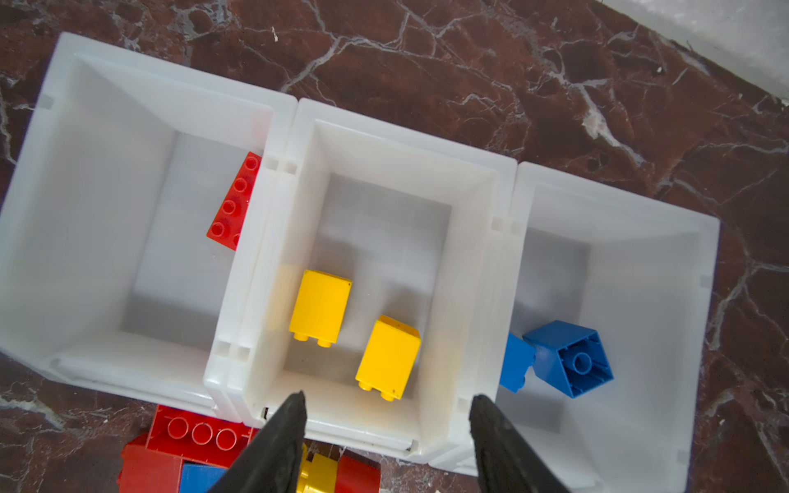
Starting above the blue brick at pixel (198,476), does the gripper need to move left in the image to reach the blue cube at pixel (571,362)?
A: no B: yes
A

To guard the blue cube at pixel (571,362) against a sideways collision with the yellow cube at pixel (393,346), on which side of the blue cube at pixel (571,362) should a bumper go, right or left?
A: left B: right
A

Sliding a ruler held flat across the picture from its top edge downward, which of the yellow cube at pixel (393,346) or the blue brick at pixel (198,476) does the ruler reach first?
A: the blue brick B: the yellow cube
B

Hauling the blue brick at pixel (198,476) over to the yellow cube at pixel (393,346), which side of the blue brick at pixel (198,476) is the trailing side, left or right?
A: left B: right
A

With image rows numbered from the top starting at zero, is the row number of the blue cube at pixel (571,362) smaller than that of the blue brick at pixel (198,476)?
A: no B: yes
B

